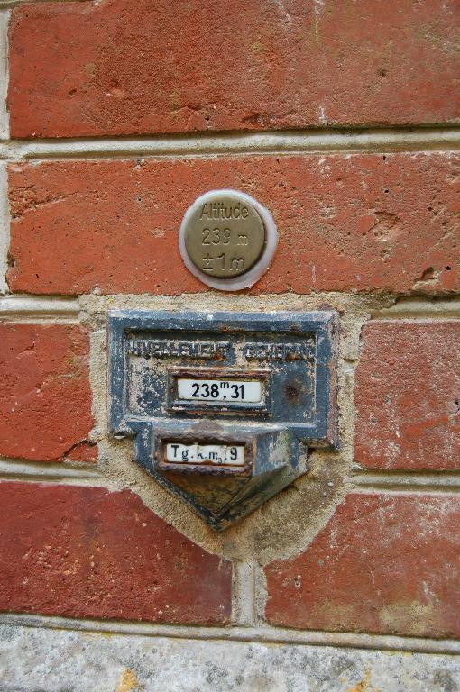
The camera is separated from the blue-grey painted metal by 462 millimetres.
The distance separating the blue-grey painted metal at pixel (211, 422) and pixel (280, 591) is roughly 89 millimetres.
Relative to the camera, pixel (280, 591) sits at a depth of 482 millimetres.
The depth of pixel (104, 403) is 496 millimetres.
From the viewpoint of this photo, pixel (448, 193) is 463 millimetres away.
The range from the camera to pixel (307, 151) is 473 millimetres.
